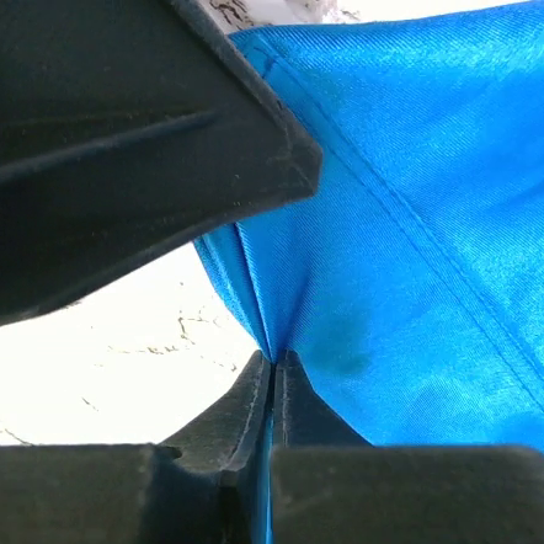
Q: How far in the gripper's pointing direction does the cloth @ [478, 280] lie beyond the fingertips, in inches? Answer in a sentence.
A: The fingertips would draw even with the cloth @ [478, 280] after a forward move of 0.3 inches.
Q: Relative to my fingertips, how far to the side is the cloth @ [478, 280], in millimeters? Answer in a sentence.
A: For the fingers to line up with the cloth @ [478, 280], the hand should shift 56 millimeters to the right.
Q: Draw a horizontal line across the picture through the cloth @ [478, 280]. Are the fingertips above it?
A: No.
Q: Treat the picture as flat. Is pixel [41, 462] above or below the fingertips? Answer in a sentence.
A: Pixel [41, 462] appears below the fingertips in the picture.
